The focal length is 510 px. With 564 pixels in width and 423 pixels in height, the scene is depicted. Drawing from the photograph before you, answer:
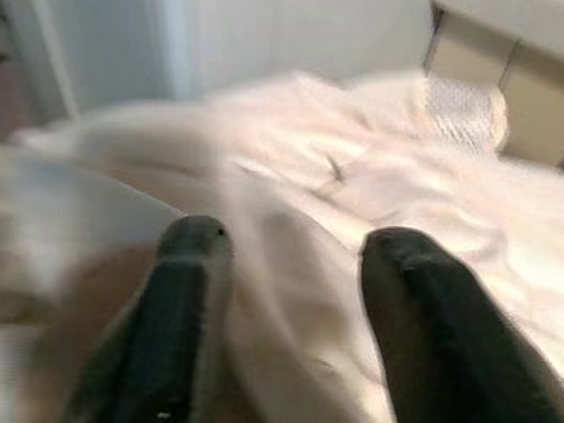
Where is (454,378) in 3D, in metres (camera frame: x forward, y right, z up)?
(0.064, 0.021, -0.020)

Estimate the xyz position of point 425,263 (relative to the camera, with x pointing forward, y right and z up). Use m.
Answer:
(0.081, 0.022, -0.008)

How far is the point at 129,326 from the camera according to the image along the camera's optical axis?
65 mm

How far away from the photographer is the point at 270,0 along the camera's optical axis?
0.289 metres

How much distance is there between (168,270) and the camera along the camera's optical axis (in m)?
0.074

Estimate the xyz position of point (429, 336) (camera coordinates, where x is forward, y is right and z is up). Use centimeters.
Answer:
(6.9, 2.0, -1.7)

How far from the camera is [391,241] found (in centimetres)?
9.3

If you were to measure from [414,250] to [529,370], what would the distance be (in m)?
0.027

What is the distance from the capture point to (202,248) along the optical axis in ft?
0.275

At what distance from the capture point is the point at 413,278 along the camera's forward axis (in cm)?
7.9

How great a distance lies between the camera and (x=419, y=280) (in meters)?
0.077

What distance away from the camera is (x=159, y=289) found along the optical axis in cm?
7.0

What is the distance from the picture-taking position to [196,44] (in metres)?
0.270
